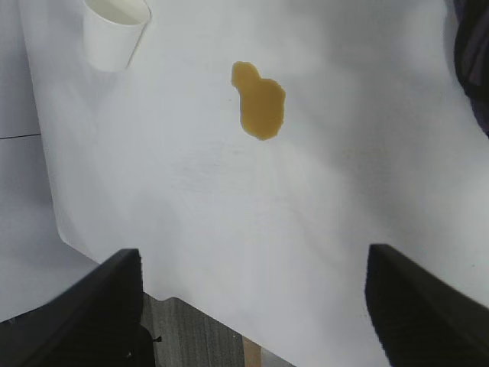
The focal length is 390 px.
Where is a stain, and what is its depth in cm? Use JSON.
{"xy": [262, 95], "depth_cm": 35.3}
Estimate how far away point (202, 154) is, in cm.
42.0
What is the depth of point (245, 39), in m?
0.355
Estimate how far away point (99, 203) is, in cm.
60.4
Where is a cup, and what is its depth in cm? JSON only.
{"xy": [114, 23], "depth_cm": 43.2}
